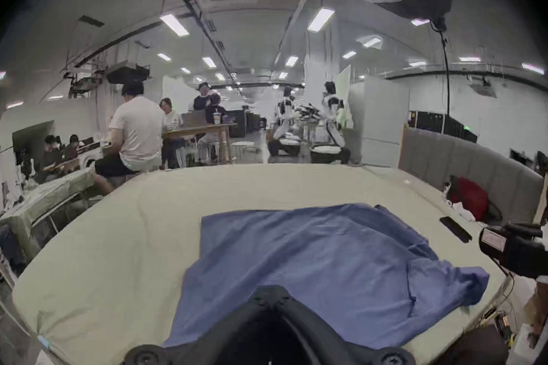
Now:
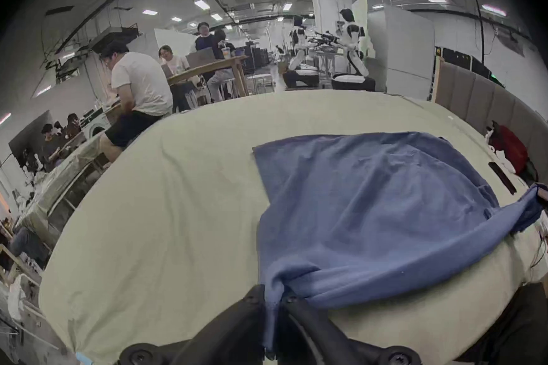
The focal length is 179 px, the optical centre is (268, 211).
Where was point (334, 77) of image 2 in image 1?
[313, 147]
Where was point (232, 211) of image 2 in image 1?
[170, 264]
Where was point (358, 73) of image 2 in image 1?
[335, 144]
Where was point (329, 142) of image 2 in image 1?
[263, 216]
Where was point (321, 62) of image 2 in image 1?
[305, 132]
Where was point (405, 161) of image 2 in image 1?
[329, 231]
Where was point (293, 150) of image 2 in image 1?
[231, 222]
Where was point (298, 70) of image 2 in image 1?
[282, 139]
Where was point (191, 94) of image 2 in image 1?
[181, 150]
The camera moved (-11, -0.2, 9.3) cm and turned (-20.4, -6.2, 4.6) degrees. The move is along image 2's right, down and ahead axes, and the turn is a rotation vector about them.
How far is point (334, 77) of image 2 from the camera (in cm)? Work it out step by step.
In image 1: (313, 147)
Lens distortion: too large to triangulate
Depth by eye ~ 229.5 cm
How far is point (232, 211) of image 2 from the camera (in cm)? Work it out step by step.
In image 1: (170, 264)
Lens distortion: too large to triangulate
Depth by eye ~ 29.2 cm
